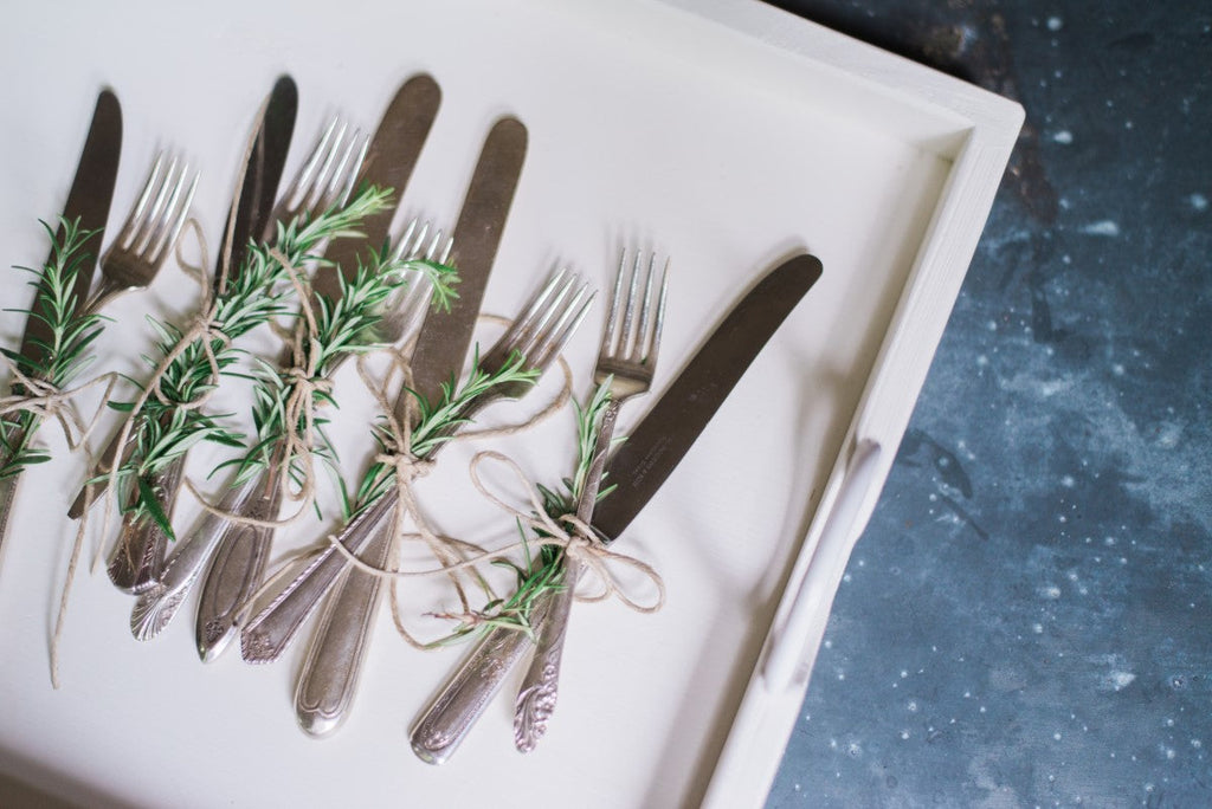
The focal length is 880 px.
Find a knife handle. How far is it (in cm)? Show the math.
Pixel: (341, 645)
Endpoints: (309, 735), (382, 523)
Apparent size = sqrt((382 - 309)^2 + (735 - 523)^2) = 224 px
Actual size ≈ 8.2 cm
Distance from the camera = focal length * actual size / apparent size = 880 * 8.2 / 224 = 32.2 cm
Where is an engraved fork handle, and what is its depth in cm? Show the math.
Pixel: (558, 612)
Endpoints: (523, 752), (616, 399)
Apparent size = sqrt((616 - 523)^2 + (752 - 399)^2) = 365 px
Actual size ≈ 13.4 cm
Distance from the camera = focal length * actual size / apparent size = 880 * 13.4 / 365 = 32.3 cm
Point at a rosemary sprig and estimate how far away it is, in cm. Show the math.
Pixel: (217, 347)
Endpoints: (124, 511), (369, 187)
Apparent size = sqrt((369 - 124)^2 + (511 - 187)^2) = 406 px
Actual size ≈ 15.1 cm
Distance from the camera = focal length * actual size / apparent size = 880 * 15.1 / 406 = 32.7 cm
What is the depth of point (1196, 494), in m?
0.37
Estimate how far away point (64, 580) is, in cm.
33.9
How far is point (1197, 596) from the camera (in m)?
0.37
